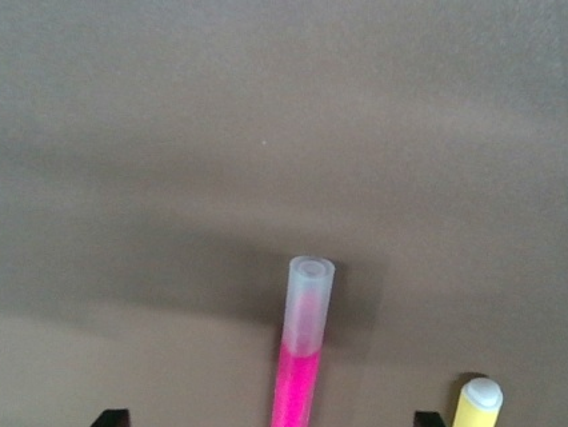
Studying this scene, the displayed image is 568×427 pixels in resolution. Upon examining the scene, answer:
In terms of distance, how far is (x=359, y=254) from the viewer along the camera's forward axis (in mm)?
179

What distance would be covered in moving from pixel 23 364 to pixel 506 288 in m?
0.200

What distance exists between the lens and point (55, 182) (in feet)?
0.586

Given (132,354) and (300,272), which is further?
(132,354)

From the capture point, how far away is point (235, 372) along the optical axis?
0.693ft

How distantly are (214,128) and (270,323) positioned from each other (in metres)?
0.078

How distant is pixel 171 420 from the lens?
0.229 meters

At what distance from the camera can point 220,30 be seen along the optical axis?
0.150 meters

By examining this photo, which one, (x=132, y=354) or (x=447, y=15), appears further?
(x=132, y=354)

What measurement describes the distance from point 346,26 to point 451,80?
0.034m

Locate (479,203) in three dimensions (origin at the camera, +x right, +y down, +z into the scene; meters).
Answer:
(0.063, -0.003, 0.165)

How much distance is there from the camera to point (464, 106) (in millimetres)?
152

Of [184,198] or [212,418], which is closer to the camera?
[184,198]

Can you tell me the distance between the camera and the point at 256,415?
0.729 feet

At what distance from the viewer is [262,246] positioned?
18.2 centimetres

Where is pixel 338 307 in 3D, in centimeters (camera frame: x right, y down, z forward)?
(2.0, 3.5, 19.1)

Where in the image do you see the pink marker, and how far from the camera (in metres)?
[296,384], 0.197 metres

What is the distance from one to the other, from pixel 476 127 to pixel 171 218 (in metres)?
0.104
